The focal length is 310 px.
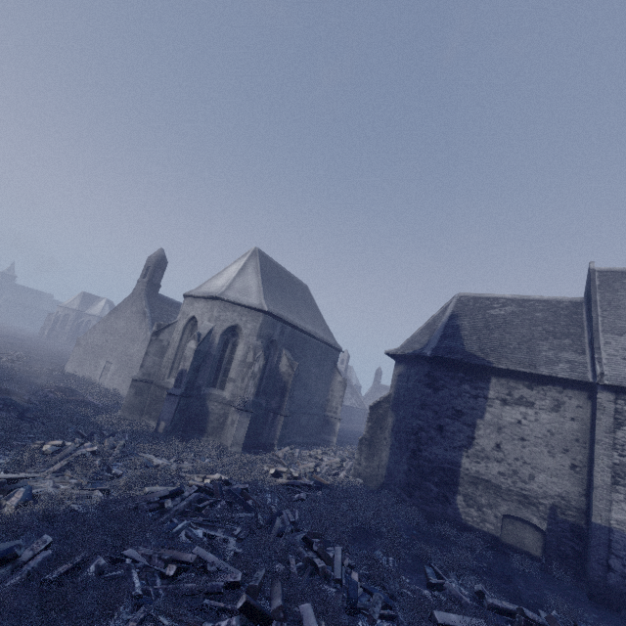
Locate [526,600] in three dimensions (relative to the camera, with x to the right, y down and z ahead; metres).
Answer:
(6.10, 8.20, 8.94)

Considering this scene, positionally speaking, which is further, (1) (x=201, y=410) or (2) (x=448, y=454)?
(1) (x=201, y=410)

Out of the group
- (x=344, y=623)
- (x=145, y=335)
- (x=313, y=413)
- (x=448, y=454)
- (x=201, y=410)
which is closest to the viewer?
(x=344, y=623)

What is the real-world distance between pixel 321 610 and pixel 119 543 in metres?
4.31

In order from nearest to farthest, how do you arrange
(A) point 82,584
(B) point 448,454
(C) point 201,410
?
(A) point 82,584, (B) point 448,454, (C) point 201,410

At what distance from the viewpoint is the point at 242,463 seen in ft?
44.0

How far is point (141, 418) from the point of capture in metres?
16.9

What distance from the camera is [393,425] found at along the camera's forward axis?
1664 cm

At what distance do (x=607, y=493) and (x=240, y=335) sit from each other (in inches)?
644

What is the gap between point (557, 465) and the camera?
1189 cm

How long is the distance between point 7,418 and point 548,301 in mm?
24381

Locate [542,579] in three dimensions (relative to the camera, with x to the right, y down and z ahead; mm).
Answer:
(7769, 9028, 10602)

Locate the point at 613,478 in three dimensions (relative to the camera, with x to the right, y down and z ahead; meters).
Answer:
(10.13, 5.59, 10.55)

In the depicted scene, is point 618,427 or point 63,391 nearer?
point 618,427

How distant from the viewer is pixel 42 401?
14930 mm

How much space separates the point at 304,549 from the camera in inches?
323

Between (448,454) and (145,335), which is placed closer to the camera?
(448,454)

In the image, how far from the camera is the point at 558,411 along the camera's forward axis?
1234cm

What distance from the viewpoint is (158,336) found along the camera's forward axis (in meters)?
17.6

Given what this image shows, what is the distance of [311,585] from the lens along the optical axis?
658cm

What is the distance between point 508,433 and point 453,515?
4.09 metres

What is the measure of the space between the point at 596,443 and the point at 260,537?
38.7ft

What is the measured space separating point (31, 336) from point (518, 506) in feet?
273
